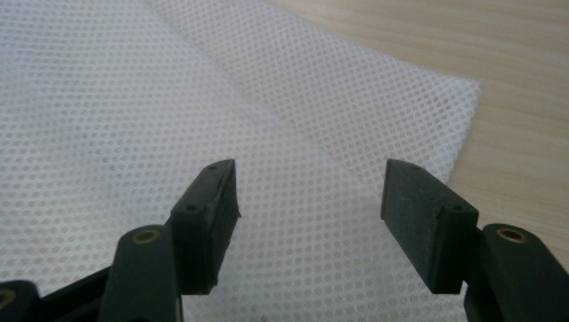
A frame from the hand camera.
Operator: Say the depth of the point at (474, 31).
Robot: Around 18.4 centimetres.
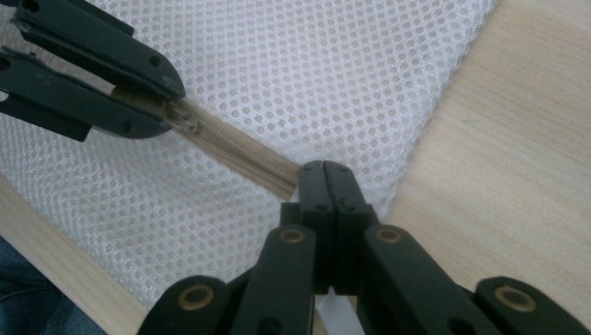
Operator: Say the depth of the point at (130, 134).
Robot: Around 8.9 centimetres.
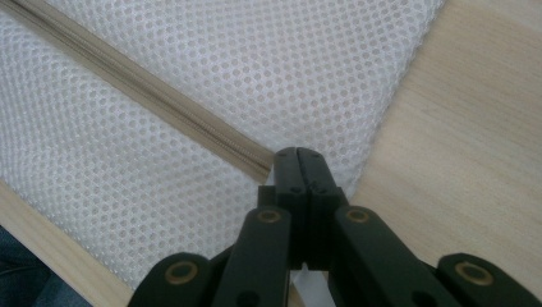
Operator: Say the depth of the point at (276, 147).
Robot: Around 9.9 centimetres.
